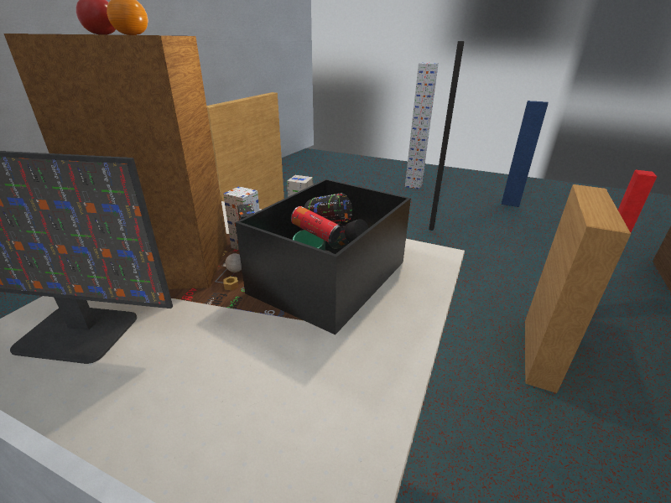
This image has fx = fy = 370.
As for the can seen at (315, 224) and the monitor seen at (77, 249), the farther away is the can.
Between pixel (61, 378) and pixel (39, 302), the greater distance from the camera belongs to pixel (39, 302).
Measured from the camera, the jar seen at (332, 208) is 99.8 cm away.
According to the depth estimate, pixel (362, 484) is 59.4 cm from the camera.
